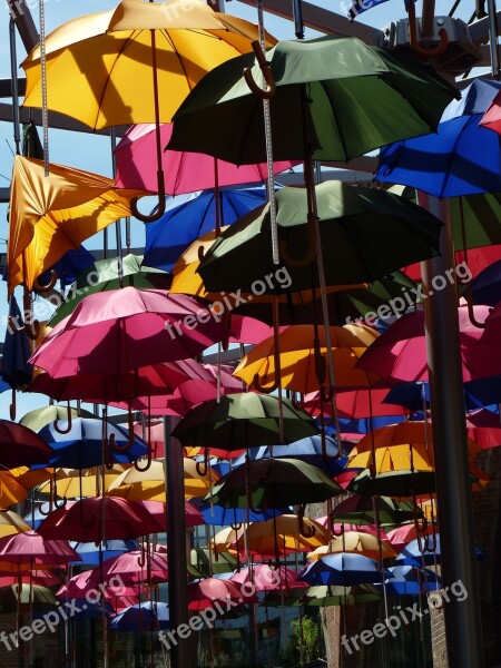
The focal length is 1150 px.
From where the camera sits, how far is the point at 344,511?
10945 millimetres

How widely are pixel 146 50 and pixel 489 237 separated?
2.14 metres

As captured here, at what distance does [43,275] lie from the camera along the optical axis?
737 cm

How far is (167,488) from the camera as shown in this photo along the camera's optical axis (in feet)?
28.7

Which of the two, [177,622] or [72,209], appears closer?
[72,209]

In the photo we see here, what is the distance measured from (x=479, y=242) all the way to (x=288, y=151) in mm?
1966

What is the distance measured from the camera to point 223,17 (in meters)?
4.23

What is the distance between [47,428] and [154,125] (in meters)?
4.12

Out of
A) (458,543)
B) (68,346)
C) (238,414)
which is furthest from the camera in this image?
(238,414)

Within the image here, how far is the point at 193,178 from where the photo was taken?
5.95 metres

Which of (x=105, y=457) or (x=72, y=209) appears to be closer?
(x=72, y=209)

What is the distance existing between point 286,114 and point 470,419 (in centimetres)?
446

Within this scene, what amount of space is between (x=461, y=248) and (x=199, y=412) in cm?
217

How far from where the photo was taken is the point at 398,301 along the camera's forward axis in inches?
251

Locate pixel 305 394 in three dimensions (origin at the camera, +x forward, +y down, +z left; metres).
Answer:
(8.35, 0.44, -0.40)

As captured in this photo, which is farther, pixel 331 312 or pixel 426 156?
pixel 331 312

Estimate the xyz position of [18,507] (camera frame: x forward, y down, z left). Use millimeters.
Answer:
(24922, 3747, 5024)

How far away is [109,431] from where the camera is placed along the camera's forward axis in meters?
9.46

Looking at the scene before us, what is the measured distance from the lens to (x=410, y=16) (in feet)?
11.6

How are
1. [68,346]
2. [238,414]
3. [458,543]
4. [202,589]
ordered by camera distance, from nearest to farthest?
[458,543] → [68,346] → [238,414] → [202,589]

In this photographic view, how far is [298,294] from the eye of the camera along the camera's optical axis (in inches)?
234

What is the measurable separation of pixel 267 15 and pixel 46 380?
143 inches

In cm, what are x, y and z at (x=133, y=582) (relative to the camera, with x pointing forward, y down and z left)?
(1620, 350, 165)
